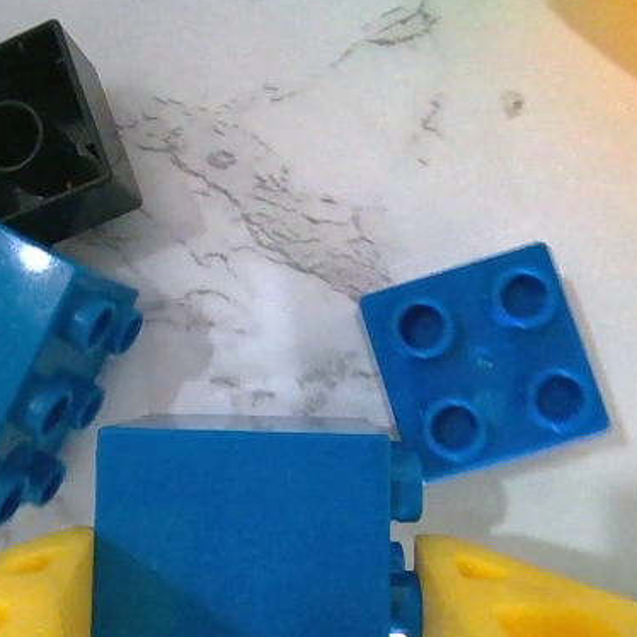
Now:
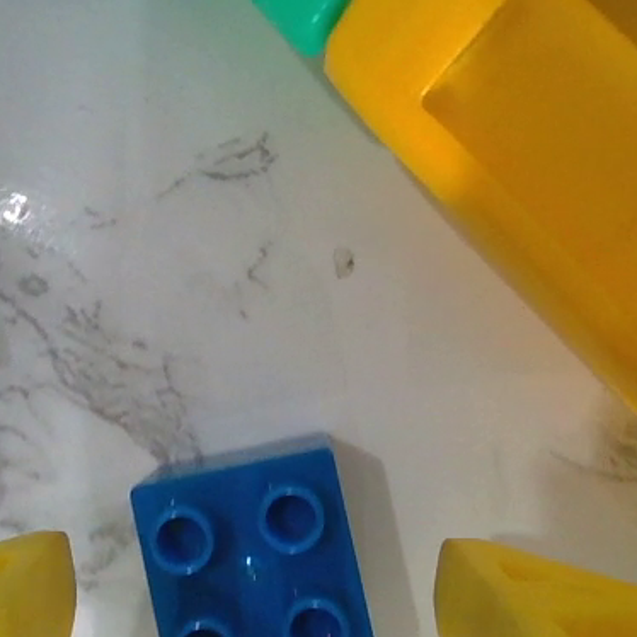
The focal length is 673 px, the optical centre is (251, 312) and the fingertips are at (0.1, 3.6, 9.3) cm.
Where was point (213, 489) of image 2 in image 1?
[439, 289]
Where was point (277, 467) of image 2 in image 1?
[499, 260]
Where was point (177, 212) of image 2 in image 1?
[350, 78]
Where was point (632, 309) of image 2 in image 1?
out of view
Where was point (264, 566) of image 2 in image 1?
[496, 353]
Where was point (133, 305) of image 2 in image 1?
[318, 166]
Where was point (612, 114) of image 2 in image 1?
out of view
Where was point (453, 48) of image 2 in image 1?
out of view
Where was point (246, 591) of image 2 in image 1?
[481, 378]
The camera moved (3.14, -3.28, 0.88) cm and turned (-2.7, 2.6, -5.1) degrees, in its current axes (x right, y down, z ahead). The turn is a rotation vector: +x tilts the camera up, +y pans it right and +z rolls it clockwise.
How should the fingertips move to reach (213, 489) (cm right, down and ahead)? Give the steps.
Same point in image 1: (439, 289)
Lens distortion: small
Without the rotation = (439, 289) rotated by (2.7, -2.6, 5.1) degrees = (410, 273)
Disparity in y = 273 - 489 = -216 px
Pixels from centre = 273 - 312 = -39 px
Depth = (focal length * move down - pixels from centre * move ahead) / disparity = (673 * (-3.28) - (-39) * 0.88) / (-216) = (-2207.44 - (-34.32)) / (-216) = -2173.12 / (-216) = 10.1 cm
Right of the camera = (x - centre x) * depth / focal length = (213 - 251) * 10.1 / 673 = -0.6 cm
Down from the camera = (y - centre y) * depth / focal length = (489 - 312) * 10.1 / 673 = 2.7 cm
From the fingertips = (right, down, depth) - fingertips = (-0.6, 2.7, 10.1) - (0.1, 3.6, 9.3) = (-0.7, -0.9, 0.8) cm
Between the fingers? maybe
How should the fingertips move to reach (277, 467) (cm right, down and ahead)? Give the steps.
Same point in image 1: (499, 260)
Lens distortion: small
Without the rotation = (499, 260) rotated by (2.7, -2.6, 5.1) degrees = (471, 250)
Disparity in y = 250 - 467 = -217 px
Pixels from centre = 250 - 312 = -62 px
Depth = (focal length * move down - pixels from centre * move ahead) / disparity = (673 * (-3.28) - (-62) * 0.88) / (-217) = (-2207.44 - (-54.56)) / (-217) = -2152.88 / (-217) = 9.9 cm
Right of the camera = (x - centre x) * depth / focal length = (277 - 251) * 9.9 / 673 = 0.4 cm
Down from the camera = (y - centre y) * depth / focal length = (467 - 312) * 9.9 / 673 = 2.3 cm
From the fingertips = (right, down, depth) - fingertips = (0.4, 2.3, 9.9) - (0.1, 3.6, 9.3) = (0.3, -1.3, 0.6) cm
Between the fingers? maybe
